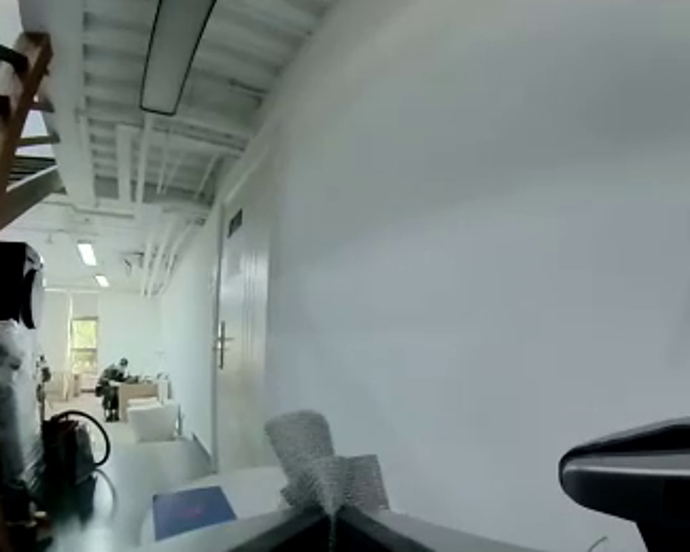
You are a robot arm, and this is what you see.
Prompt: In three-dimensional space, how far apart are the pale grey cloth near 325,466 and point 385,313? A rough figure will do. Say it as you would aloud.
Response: Seven hundred twenty-two millimetres.

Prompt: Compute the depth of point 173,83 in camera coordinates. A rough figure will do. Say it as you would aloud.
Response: One thousand four hundred twenty-two millimetres.

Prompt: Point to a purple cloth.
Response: Not found.

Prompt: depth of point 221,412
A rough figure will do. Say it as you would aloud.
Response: One thousand nine hundred sixty millimetres.

